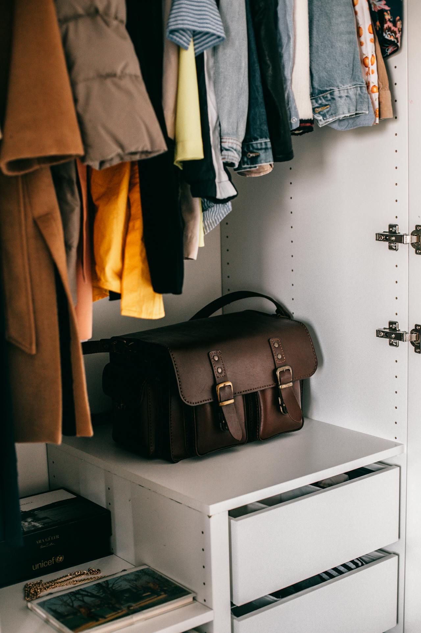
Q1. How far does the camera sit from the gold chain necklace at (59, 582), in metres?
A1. Close to 1.614 metres.

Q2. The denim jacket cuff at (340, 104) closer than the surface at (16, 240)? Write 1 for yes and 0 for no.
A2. 0

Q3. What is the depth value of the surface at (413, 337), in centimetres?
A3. Maybe 169.9 centimetres.

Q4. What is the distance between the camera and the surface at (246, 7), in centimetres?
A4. The surface at (246, 7) sits about 149.6 centimetres away.

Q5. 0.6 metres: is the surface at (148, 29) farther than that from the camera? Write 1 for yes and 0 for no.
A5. 1

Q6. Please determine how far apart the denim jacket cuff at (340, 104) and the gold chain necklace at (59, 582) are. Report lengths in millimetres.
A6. My estimate is 890 millimetres.

